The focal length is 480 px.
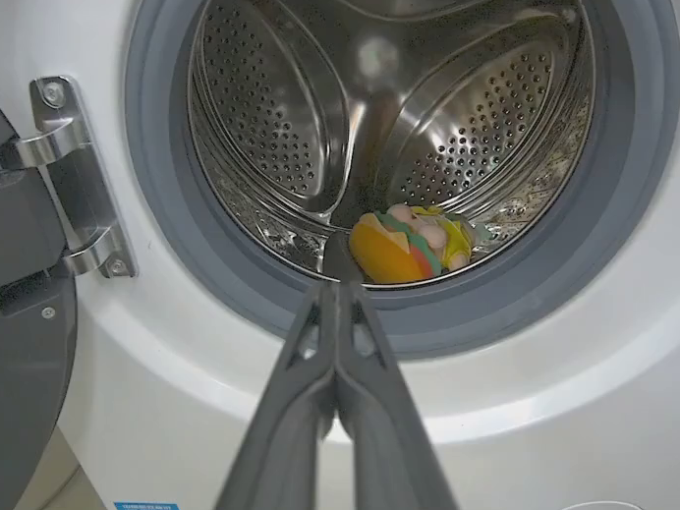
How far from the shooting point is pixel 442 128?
0.694 metres

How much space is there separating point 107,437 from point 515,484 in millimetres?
376

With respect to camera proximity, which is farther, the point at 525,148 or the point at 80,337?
the point at 525,148

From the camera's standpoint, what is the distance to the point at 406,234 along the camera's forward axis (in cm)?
58.8

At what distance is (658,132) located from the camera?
0.283 metres

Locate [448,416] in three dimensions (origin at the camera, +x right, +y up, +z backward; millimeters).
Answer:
(94, -141, -413)

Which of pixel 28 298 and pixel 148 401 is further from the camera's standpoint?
pixel 148 401

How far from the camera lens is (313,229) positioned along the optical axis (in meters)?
0.748

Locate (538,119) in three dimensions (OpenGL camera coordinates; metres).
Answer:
(0.277, 0.190, -0.670)

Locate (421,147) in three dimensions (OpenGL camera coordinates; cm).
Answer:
(11.9, 15.7, -71.0)

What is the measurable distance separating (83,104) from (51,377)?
17.8 cm

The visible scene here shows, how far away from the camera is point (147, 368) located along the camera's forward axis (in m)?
0.382

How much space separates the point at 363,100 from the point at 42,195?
478mm

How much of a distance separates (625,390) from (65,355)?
41.0 cm

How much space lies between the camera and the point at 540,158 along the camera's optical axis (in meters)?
0.661

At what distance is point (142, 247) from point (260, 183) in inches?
15.55

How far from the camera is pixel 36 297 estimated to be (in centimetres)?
29.6

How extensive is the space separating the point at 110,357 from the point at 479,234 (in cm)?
46.1

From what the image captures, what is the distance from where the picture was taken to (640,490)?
432 mm

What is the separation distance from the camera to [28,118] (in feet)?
0.972

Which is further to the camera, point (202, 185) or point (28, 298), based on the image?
point (202, 185)

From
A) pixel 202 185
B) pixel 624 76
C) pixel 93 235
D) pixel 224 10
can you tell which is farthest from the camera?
pixel 224 10

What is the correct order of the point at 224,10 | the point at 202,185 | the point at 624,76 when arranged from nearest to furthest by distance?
the point at 624,76 < the point at 202,185 < the point at 224,10
